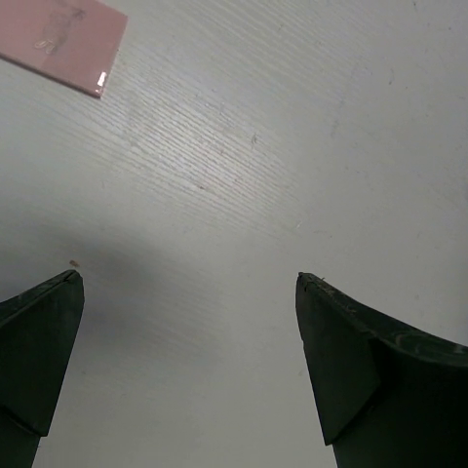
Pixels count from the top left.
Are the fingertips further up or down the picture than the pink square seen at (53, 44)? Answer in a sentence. In the picture, the fingertips appear further down.
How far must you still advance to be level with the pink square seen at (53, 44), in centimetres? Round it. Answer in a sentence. Measured along the approach axis, the fingertips are short of the pink square seen at (53, 44) by 16 centimetres.
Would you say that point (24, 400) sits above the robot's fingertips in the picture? No.
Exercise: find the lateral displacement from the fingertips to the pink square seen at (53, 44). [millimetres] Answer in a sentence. With respect to the gripper tips, the lateral displacement of the pink square seen at (53, 44) is 87 millimetres left.
